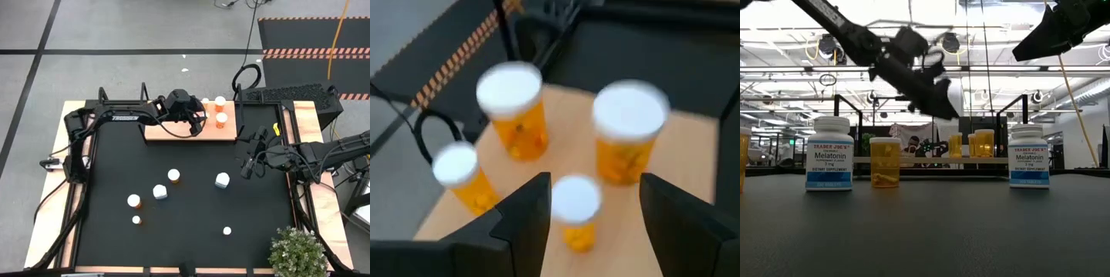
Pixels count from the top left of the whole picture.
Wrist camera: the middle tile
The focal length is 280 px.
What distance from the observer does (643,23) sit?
1.343 ft

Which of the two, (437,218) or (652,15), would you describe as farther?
(652,15)

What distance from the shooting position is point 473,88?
5.452ft

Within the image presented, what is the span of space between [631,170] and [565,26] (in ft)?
0.901

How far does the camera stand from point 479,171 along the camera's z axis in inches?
6.85

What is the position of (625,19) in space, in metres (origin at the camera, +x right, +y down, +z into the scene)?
(0.108, -0.182, 0.417)

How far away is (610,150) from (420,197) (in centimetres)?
126.5

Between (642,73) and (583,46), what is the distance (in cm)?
9.9

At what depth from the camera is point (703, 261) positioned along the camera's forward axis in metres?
0.061

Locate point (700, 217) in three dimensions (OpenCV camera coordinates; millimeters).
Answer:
(36, 20, 66)

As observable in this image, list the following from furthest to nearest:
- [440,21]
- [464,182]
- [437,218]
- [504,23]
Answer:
[440,21] > [504,23] > [437,218] > [464,182]

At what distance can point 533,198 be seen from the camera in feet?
0.268

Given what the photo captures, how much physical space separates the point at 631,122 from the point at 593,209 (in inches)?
2.30

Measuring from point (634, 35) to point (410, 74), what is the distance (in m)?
1.785

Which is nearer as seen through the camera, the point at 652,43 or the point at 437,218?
the point at 437,218

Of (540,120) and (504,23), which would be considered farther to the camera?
(504,23)

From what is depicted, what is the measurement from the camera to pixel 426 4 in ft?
7.868

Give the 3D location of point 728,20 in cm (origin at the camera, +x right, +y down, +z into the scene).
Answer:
(24.1, -16.4, 36.9)

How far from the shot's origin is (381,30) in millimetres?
2203

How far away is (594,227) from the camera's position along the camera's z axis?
186mm

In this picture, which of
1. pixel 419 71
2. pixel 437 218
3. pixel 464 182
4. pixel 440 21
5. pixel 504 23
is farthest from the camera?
pixel 440 21

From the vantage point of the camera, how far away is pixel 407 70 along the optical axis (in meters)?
1.849

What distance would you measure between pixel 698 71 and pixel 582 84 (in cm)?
14.6
